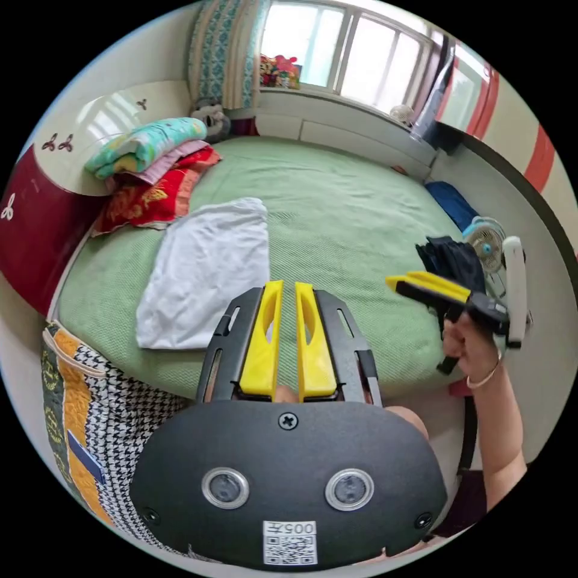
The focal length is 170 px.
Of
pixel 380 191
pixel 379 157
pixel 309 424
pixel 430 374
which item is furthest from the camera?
pixel 379 157

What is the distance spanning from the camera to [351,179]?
0.791 meters

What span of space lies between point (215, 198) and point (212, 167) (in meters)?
0.351

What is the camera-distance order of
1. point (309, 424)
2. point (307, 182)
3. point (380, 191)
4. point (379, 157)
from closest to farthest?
point (309, 424) < point (307, 182) < point (380, 191) < point (379, 157)

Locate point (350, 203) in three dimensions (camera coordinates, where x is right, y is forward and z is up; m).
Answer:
(0.251, 0.626, 0.375)

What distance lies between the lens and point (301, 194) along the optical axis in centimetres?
59.9

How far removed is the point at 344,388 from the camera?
0.201 feet

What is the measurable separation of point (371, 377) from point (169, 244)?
0.479 meters

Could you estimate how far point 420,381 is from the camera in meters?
0.340

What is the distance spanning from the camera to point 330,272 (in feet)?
1.432

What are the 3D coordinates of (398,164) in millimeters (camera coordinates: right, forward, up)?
(1038, 1137, 1234)

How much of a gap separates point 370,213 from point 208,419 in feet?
2.522

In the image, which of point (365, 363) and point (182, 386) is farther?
point (182, 386)

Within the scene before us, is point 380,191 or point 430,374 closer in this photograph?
point 430,374

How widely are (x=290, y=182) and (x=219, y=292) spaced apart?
0.599 m

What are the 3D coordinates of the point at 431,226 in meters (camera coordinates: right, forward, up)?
(0.784, 0.694, 0.365)

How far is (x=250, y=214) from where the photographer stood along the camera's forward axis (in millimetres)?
423

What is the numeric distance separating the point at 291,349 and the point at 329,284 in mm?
187

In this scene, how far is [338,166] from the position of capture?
87.5cm

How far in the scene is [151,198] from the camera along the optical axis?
16.11 inches

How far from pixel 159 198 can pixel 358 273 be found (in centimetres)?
69.4

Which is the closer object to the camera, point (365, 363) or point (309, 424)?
point (309, 424)

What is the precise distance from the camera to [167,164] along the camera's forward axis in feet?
1.416
